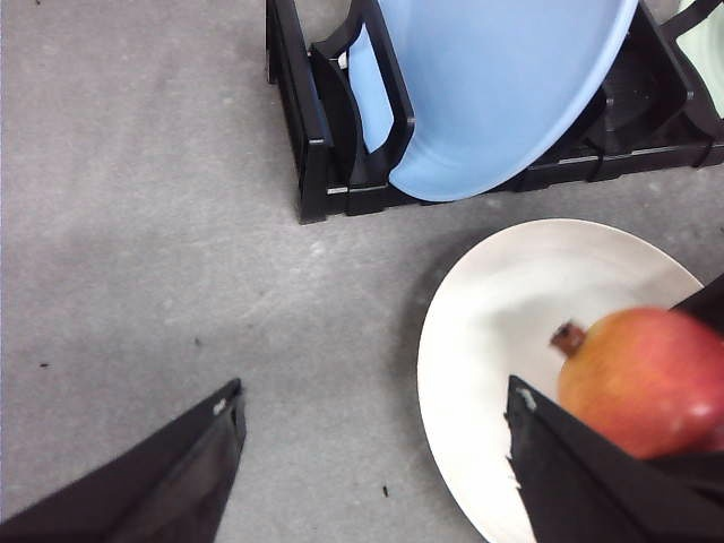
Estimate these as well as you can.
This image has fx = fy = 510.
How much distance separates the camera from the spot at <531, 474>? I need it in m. roughly 0.109 m
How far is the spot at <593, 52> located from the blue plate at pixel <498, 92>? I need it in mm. roughly 72 mm
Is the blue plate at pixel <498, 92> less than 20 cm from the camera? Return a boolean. false
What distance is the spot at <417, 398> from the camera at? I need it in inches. roughly 11.4 in
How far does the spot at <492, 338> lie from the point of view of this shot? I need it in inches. roughly 12.0 in
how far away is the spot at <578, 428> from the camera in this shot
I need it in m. roughly 0.101 m
